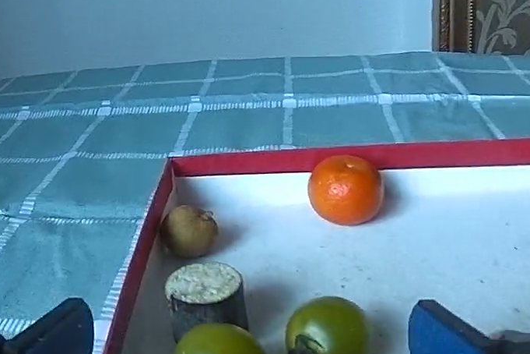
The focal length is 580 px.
Would the gripper, opening to 1 inch, be wide enough for the orange @ (344, 187)?
no
In the picture, does the path from the green tomato @ (327, 331) to the orange @ (344, 187) go down or up?
up
quick depth q: does the green tomato @ (327, 331) need to go farther from the cam or closer to the cam to get to the orange @ (344, 187)?
farther
